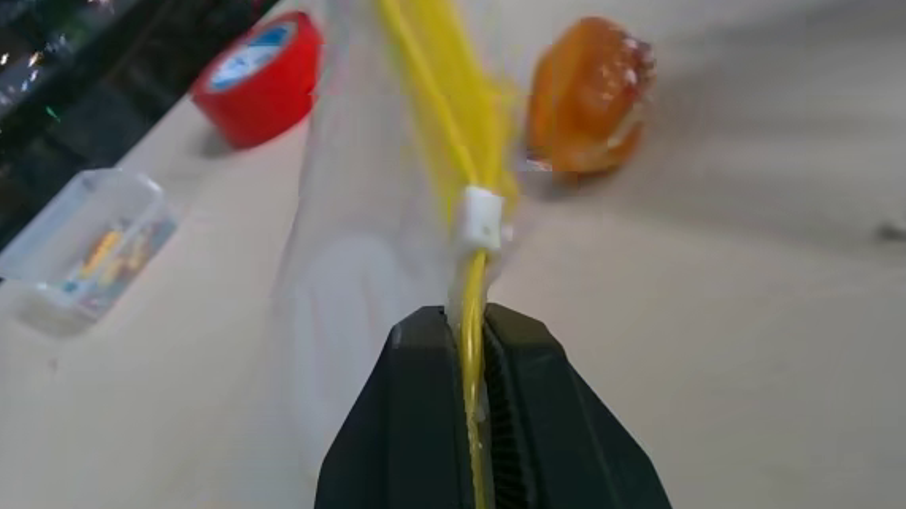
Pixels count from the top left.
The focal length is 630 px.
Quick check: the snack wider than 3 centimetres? Yes.
